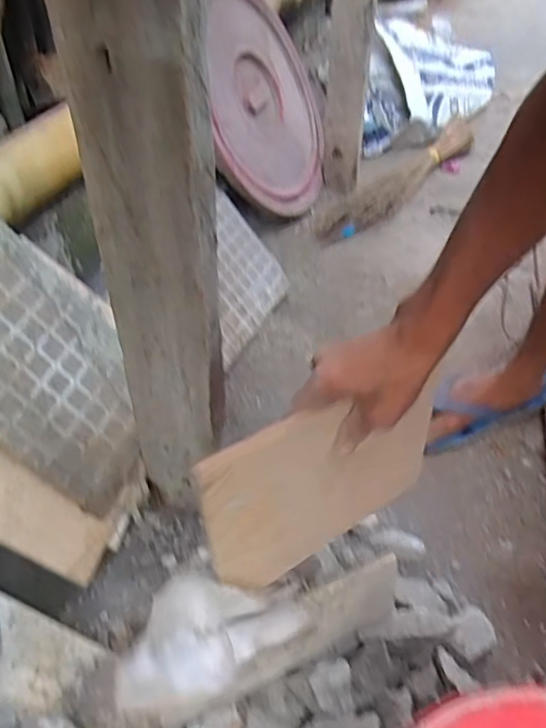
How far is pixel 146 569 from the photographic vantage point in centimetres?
67.8

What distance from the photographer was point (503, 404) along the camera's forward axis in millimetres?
809

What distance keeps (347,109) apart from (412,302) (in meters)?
0.842

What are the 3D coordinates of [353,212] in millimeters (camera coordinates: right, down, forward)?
(162, -303, 1170)

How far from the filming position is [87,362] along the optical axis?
65.2 cm

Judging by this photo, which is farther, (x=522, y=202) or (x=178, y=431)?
(x=178, y=431)

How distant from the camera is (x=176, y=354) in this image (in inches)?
21.42

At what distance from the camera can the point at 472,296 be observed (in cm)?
40.9

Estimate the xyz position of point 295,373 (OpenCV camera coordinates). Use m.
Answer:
(0.036, 0.015, 0.903)

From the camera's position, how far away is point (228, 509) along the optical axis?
42.0cm

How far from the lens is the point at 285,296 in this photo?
101.4cm

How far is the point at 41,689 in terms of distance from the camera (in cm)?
52.2

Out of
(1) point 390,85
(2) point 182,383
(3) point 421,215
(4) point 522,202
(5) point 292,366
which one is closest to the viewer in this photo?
(4) point 522,202

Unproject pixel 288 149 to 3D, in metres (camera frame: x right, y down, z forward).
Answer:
(0.031, -0.428, 1.167)

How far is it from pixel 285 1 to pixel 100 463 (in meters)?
1.158

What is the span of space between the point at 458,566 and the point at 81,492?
1.443 ft

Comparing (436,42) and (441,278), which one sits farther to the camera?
(436,42)

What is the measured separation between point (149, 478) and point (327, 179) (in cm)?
84.4

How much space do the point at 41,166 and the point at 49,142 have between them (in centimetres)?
4.8

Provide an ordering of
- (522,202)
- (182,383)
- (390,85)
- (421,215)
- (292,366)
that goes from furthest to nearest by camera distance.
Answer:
1. (390,85)
2. (421,215)
3. (292,366)
4. (182,383)
5. (522,202)

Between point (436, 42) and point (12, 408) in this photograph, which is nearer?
point (12, 408)

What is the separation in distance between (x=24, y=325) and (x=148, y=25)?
35.1 centimetres

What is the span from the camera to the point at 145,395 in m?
0.596
